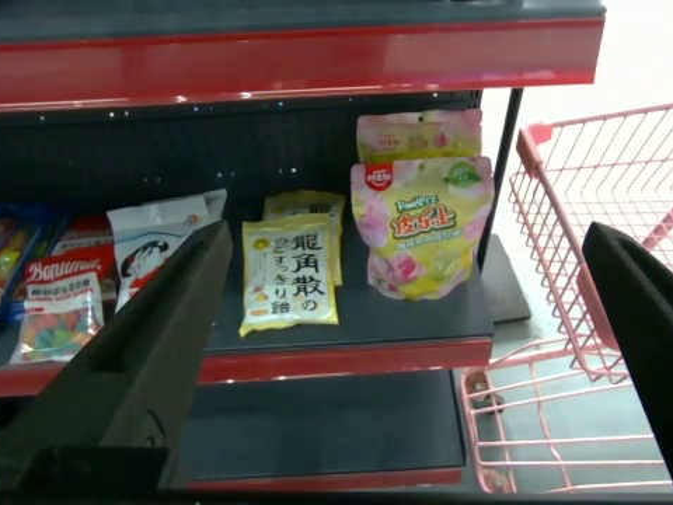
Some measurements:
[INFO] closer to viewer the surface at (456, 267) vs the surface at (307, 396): the surface at (456, 267)
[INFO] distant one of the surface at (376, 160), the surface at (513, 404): the surface at (513, 404)
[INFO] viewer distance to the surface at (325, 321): 61.0 centimetres
